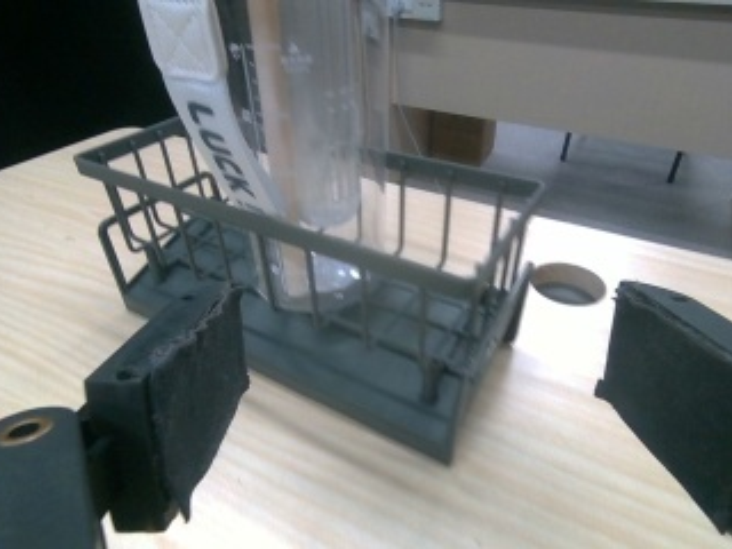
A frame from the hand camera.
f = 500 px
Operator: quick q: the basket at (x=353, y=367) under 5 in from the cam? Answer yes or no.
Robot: No.
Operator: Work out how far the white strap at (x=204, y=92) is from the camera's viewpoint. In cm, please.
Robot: 16.3 cm.
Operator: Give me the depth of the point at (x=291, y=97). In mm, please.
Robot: 197 mm.
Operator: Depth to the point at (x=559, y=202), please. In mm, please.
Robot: 1708 mm.
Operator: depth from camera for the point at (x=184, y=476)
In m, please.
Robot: 0.074 m.
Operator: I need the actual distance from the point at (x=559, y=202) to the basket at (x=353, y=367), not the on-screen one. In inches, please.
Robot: 64.0 in.
